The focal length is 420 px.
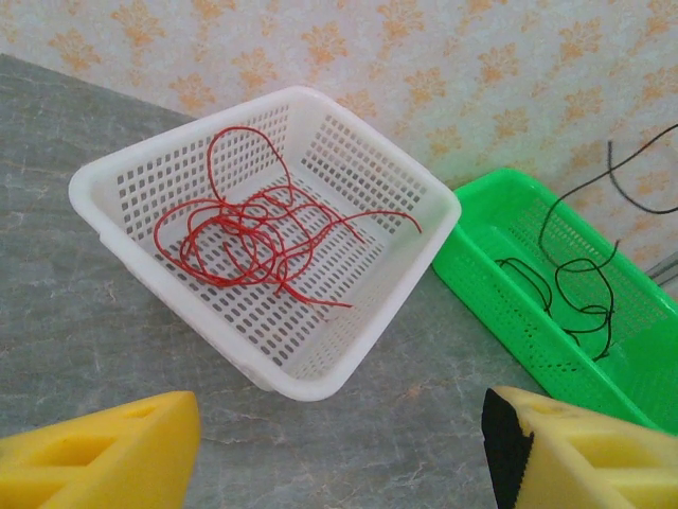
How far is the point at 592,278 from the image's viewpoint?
2.067 feet

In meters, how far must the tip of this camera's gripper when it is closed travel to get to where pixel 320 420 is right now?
0.32

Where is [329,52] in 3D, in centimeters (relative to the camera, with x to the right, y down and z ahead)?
(-0.5, -25.3, 51.8)

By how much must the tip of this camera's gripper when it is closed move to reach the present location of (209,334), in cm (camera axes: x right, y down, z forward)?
(-8.6, 1.9, 19.1)

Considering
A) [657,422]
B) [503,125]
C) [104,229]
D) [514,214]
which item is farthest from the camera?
[514,214]

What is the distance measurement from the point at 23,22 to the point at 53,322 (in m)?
0.38

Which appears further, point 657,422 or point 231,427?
point 657,422

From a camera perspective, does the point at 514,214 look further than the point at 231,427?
Yes

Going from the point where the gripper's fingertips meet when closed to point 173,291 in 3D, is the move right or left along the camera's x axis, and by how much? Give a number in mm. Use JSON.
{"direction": "left", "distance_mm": 114}

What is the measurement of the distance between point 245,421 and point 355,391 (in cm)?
11.5

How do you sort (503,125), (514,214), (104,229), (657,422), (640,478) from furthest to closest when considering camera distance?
(514,214) > (503,125) > (657,422) > (104,229) > (640,478)

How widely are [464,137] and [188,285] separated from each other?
0.44 metres

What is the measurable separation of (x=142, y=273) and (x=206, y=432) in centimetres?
14.6

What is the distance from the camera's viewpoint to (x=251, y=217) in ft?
1.56

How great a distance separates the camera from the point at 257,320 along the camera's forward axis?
0.42 m

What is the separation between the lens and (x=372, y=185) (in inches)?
21.77

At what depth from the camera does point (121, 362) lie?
351 millimetres

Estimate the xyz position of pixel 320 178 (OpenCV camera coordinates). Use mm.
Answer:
(-19, -107, 582)

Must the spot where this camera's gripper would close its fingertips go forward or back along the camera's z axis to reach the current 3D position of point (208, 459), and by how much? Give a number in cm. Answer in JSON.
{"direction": "forward", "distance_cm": 23.9}

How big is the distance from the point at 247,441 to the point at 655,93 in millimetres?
664

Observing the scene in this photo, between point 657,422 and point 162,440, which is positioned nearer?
point 162,440

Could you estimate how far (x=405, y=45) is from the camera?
511 mm

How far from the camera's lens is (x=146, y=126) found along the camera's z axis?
0.53 m

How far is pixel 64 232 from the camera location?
402 millimetres

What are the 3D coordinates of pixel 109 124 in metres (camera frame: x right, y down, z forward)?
(-0.277, -0.162, 0.511)

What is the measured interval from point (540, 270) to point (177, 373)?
1.853 ft

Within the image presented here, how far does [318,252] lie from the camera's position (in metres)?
0.51
